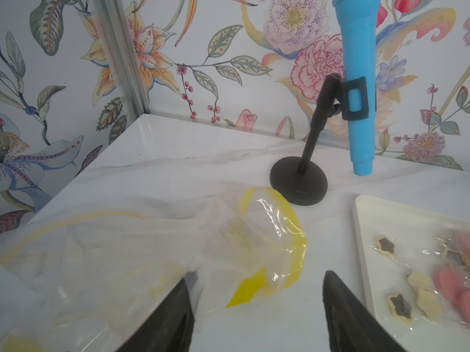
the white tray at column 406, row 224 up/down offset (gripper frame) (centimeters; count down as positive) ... 14.0
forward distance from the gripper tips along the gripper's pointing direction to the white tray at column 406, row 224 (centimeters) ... 20.1
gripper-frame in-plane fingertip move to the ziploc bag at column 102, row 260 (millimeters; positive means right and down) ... (-193, 111)
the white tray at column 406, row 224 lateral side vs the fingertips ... right
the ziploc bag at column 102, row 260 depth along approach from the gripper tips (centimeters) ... 10.6
